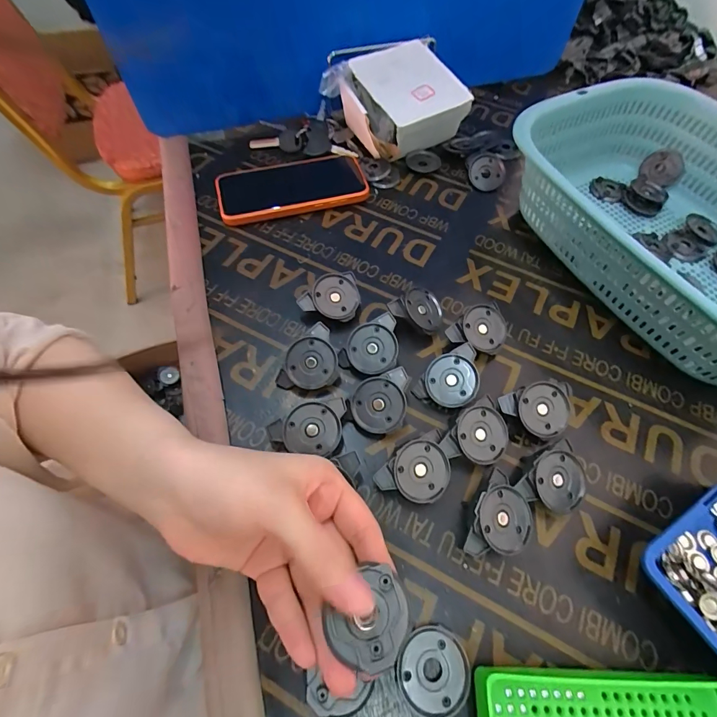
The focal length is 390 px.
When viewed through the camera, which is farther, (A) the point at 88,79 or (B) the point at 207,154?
(A) the point at 88,79

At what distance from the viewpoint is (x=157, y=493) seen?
20.8 centimetres

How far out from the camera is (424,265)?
1.318 feet

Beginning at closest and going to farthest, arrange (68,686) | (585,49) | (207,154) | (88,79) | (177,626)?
(68,686), (177,626), (207,154), (585,49), (88,79)

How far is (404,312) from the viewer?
341 mm

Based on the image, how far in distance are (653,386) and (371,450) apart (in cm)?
25.6

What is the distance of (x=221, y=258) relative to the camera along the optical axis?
403 mm

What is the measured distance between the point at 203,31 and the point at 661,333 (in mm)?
464

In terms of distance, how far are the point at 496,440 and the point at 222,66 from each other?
17.37 inches

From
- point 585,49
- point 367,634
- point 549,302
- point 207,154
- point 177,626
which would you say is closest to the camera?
point 367,634

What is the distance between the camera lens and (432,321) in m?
0.35

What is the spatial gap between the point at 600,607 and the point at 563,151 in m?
0.45

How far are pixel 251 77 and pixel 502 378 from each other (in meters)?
0.39

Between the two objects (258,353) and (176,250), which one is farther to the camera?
(176,250)

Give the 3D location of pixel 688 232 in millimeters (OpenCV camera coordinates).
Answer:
(361, -139, 405)

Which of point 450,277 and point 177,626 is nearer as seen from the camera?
point 177,626

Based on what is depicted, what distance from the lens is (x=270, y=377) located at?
334 millimetres

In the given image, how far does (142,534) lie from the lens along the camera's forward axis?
34.1 cm

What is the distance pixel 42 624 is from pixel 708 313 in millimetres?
461

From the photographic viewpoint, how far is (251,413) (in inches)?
12.52

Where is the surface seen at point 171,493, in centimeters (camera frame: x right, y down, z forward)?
(-9.4, 6.8, 20.4)

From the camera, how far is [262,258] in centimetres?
40.3

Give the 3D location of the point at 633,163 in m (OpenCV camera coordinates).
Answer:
(0.339, -0.242, 0.457)
